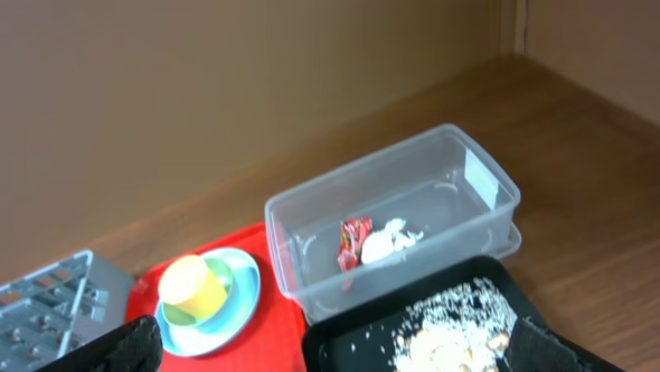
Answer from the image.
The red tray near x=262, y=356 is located 0.45 m from the end effector's fingertips.
